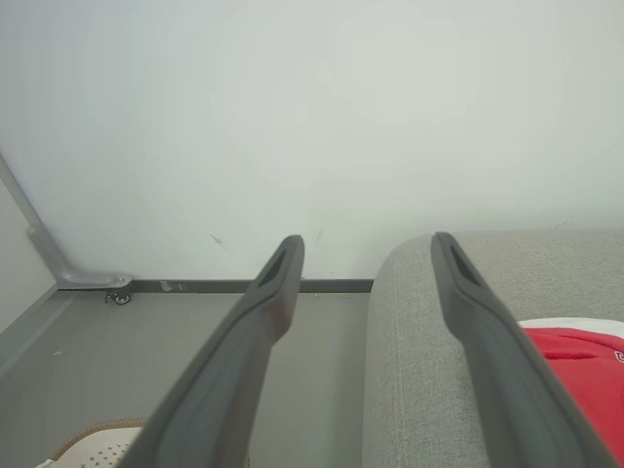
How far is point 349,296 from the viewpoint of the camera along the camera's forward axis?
2.985ft

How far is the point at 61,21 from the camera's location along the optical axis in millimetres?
674

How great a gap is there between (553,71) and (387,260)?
1.461 feet

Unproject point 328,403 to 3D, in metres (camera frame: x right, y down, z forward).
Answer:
(0.034, 0.358, 0.654)

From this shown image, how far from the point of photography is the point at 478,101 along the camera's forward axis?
22.93 inches

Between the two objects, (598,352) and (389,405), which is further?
(389,405)

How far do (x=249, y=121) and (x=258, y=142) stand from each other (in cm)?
4.4

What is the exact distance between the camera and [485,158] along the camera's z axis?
2.100 feet

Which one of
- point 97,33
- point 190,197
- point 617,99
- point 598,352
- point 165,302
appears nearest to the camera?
point 598,352

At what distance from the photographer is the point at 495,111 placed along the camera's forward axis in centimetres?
58.5

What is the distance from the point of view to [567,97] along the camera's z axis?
0.54m

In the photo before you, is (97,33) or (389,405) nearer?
(389,405)

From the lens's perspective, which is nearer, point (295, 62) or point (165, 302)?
point (295, 62)

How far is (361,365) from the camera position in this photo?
2.350 ft

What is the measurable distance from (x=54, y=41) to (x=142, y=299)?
658 mm

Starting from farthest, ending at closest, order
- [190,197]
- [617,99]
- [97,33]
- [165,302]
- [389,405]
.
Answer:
[165,302], [190,197], [97,33], [617,99], [389,405]

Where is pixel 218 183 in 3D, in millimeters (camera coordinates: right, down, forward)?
(-218, -117, 799)

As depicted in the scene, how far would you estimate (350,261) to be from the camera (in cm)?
85.7

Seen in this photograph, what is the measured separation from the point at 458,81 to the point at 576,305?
1.453ft

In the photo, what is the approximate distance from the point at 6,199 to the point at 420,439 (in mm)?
1099

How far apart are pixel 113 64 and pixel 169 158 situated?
19.9 cm

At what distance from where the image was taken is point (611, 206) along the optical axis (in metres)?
0.63

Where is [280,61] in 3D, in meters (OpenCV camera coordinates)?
(-0.056, -0.319, 0.629)
